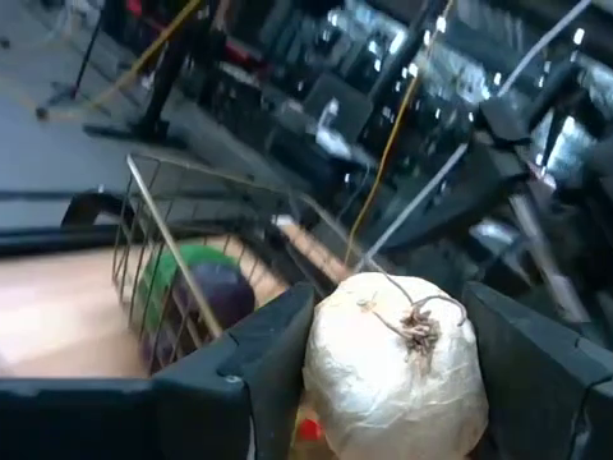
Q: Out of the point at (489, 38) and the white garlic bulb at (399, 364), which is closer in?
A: The white garlic bulb at (399, 364)
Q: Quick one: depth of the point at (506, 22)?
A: 2.91 m
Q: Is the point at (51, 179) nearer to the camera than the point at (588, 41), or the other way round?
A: The point at (51, 179)
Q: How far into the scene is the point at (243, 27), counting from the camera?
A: 3.73 m
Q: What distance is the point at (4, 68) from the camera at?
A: 2.66 m
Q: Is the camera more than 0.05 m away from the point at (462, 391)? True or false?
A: True
